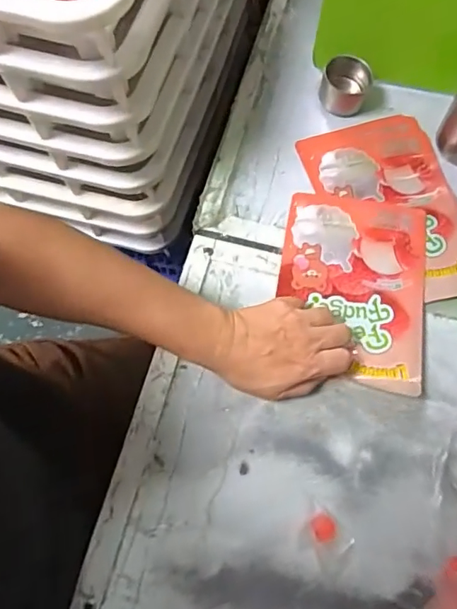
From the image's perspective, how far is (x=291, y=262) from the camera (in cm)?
55.1

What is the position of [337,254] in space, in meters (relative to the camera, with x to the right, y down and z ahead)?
(0.122, -0.056, 0.541)

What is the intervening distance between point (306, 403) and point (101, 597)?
233 mm

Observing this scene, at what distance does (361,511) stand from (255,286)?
0.779 feet

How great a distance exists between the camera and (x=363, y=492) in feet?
1.60

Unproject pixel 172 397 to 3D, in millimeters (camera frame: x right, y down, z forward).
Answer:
(-53, 87, 515)

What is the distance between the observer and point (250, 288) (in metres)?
0.55

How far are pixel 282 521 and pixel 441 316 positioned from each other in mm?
258

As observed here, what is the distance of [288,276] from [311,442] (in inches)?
6.69

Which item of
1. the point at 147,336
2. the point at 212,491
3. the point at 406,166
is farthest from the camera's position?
the point at 406,166

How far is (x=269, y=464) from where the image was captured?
49.6cm

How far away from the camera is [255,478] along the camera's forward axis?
49.3 centimetres

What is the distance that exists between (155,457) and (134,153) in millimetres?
303

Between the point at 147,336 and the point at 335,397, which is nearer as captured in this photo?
the point at 147,336

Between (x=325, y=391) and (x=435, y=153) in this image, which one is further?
(x=435, y=153)

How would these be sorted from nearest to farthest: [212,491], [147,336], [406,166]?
[147,336]
[212,491]
[406,166]

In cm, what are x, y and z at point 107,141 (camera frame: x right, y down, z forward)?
(-12.9, -17.6, 52.3)

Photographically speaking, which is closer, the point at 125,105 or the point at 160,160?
the point at 125,105

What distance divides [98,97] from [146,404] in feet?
0.98

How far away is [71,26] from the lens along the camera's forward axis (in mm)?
350

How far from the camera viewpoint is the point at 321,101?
2.012 feet

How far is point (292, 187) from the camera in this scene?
1.892 feet

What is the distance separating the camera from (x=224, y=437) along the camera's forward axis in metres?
0.51
